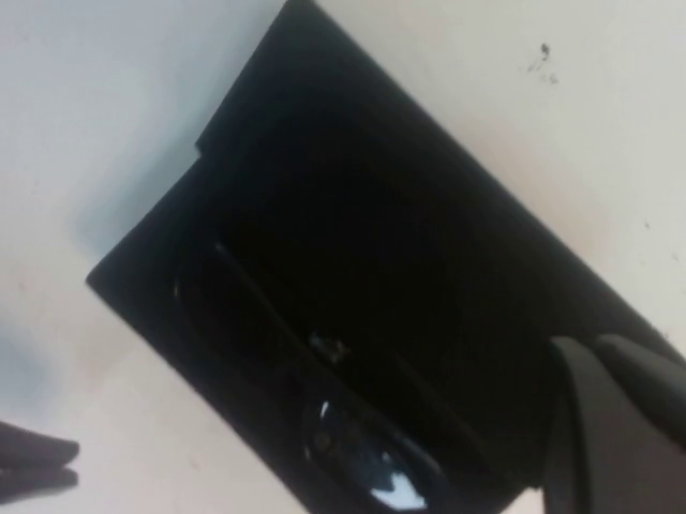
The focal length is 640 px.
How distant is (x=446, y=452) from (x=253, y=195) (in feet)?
0.401

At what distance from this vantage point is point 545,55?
0.253 meters

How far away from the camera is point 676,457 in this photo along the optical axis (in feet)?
0.253

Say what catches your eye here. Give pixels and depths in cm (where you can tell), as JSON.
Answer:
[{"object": "case", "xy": [354, 213], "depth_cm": 24.7}, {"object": "glasses", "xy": [354, 456]}]

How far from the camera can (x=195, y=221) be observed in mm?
254

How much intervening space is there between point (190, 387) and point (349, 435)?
0.217ft

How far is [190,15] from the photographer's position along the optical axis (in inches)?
10.70

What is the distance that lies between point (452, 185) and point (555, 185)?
0.042 metres

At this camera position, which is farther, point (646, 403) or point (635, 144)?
point (635, 144)

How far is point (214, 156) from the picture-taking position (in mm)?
255

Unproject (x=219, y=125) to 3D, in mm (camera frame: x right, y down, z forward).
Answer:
(-46, -55, 257)

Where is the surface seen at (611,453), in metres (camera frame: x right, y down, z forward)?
(0.033, 0.023, 0.077)

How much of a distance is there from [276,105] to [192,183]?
45 millimetres

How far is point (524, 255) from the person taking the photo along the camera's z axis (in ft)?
0.784

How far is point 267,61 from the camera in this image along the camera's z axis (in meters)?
0.253

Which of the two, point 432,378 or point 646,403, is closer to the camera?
point 646,403

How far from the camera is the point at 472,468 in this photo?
0.241 m
